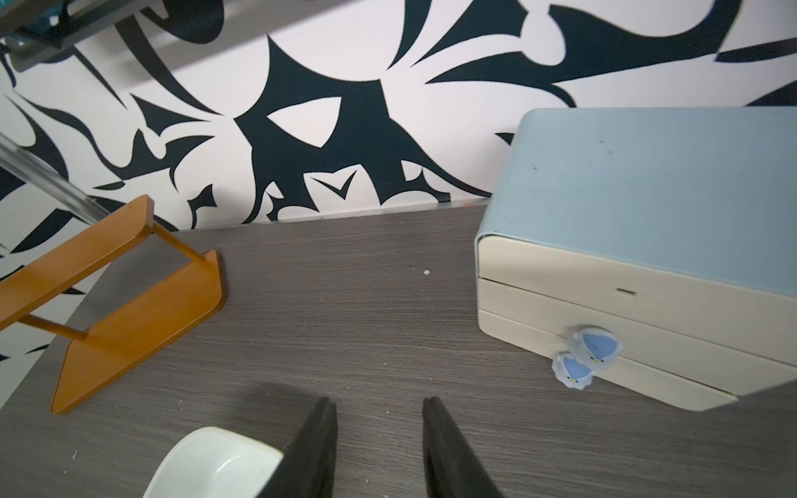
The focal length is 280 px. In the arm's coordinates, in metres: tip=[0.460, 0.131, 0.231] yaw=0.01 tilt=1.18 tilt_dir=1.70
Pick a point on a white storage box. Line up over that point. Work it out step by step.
White storage box: pixel (637, 235)
Spot straight below the gripper: (452, 467)
Error right in the picture ~ 0.131 m
Error up in the picture ~ 0.086 m
Picture right, in the arm's axes = (cos(yaw), sin(yaw)) = (cos(0.01), sin(0.01)) = (1.000, 0.010)
Picture up, in the arm's axes = (-sin(yaw), cos(yaw)) = (-0.010, 1.000)
Move = error right * picture right + error up * picture up = 0.131 * (1.000, 0.010) + 0.086 * (-0.010, 1.000) = (0.130, 0.087) m
Goal = tip + move = (0.460, 0.131) + (0.130, 0.087) = (0.590, 0.218) m
Length of the move = sqrt(0.130**2 + 0.087**2) = 0.156 m
Already lined up (within 0.02 m)? 0.156 >= 0.02, so no
